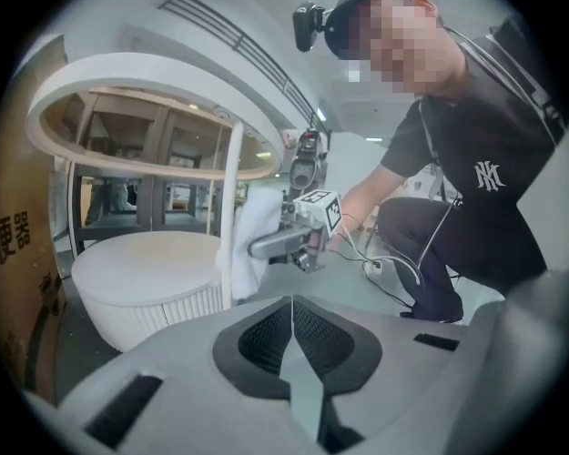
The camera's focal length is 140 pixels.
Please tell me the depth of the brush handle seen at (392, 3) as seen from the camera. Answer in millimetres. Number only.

no brush handle in view

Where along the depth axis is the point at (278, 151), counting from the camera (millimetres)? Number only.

207

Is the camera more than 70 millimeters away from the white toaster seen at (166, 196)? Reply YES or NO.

not in view

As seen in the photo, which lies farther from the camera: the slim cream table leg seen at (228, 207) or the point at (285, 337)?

slim cream table leg seen at (228, 207)

